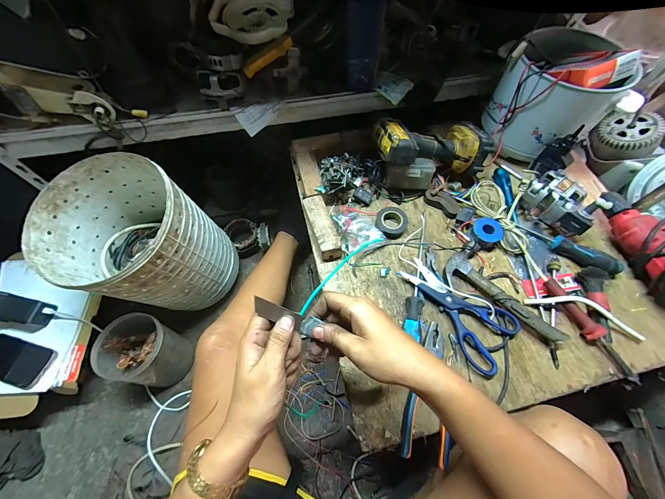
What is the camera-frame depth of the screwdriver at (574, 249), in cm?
51.7
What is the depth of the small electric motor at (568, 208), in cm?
52.9
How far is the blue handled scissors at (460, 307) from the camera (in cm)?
47.7
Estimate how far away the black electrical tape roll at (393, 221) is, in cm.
55.3
